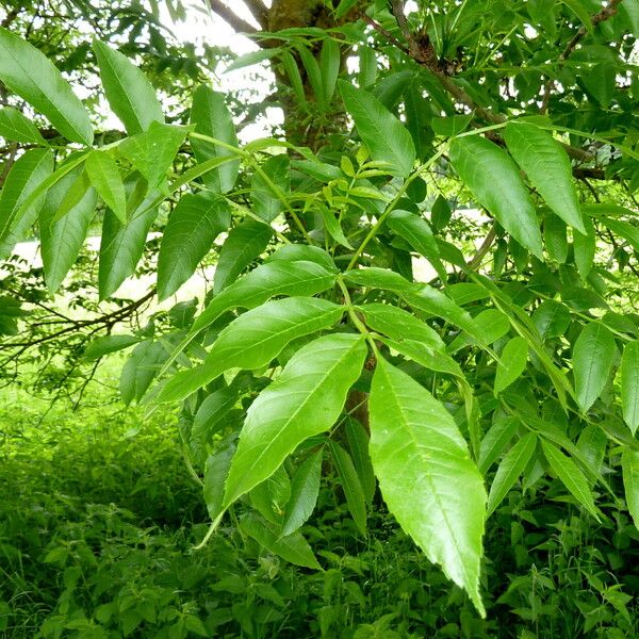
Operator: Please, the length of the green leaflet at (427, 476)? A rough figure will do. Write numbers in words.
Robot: Ten centimetres
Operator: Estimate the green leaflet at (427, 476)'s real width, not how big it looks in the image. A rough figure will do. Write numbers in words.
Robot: Three centimetres
